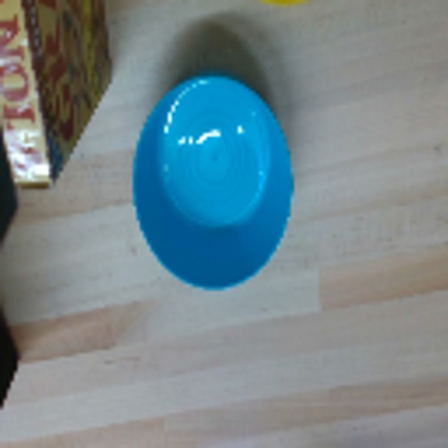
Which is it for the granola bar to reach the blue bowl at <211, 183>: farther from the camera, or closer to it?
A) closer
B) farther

B

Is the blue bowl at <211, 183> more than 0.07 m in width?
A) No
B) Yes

B

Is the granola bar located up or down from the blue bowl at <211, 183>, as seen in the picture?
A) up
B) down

A

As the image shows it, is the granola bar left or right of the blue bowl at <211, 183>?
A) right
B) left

B

